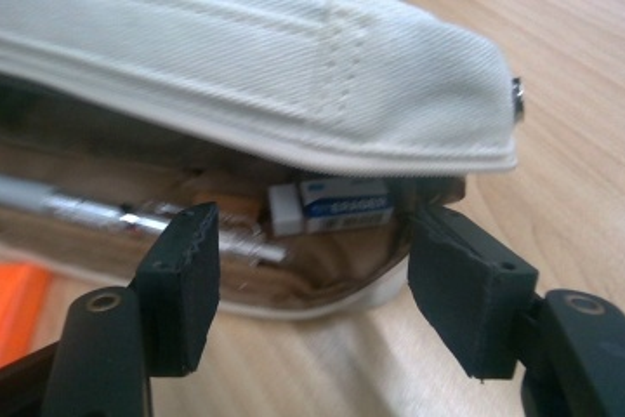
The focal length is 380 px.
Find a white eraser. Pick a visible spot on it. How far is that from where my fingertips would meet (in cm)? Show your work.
Where the fingertips would meet: at (312, 230), depth ≈ 11.2 cm
White eraser: at (287, 214), depth ≈ 13.8 cm
Ahead = object depth − fingertip depth = 13.8 − 11.2 = 2.6 cm
Right of the fingertips ≈ -0.7 cm
Down from the fingertips ≈ -0.4 cm
Total distance = √(ahead² + right² + down²) = √(2.6² + (-0.7)² + (-0.4)²) = 2.7 cm
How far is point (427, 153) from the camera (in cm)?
8.7
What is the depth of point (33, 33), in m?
0.10
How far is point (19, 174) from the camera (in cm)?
16.3
